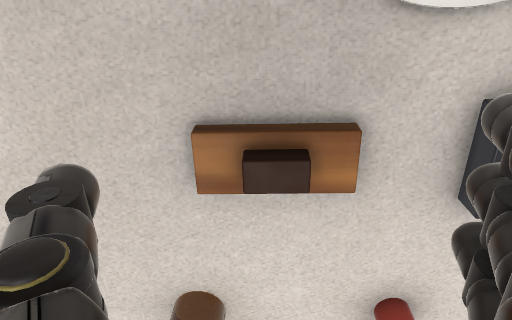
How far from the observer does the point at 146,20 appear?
255 mm

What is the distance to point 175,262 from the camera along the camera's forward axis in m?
0.353

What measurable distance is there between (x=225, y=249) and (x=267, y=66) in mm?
177

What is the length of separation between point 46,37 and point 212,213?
189 mm

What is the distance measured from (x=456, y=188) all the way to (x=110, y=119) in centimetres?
29.5

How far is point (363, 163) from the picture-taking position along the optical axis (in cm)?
30.0

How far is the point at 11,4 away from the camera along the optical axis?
0.253 meters

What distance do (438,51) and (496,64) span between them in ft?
0.147

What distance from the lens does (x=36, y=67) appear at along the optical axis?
272 millimetres

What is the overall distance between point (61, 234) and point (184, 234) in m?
0.235

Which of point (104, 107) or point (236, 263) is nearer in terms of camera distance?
point (104, 107)

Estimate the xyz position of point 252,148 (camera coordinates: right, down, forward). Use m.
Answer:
(-0.003, -0.009, 0.277)

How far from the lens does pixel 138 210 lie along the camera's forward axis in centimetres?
32.7

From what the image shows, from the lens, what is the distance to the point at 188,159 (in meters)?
0.303

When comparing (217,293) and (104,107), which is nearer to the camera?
(104,107)

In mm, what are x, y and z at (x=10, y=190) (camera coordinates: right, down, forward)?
(-219, 27, 321)

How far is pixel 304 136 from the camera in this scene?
272 mm

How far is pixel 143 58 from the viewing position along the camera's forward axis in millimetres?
267

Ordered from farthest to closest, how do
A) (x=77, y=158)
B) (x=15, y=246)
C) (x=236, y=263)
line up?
(x=236, y=263)
(x=77, y=158)
(x=15, y=246)

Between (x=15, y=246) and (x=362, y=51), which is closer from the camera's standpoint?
(x=15, y=246)

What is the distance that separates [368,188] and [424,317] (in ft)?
0.572

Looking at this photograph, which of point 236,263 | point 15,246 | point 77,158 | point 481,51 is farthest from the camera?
point 236,263

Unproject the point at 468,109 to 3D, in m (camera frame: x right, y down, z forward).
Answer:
(0.164, -0.039, 0.278)
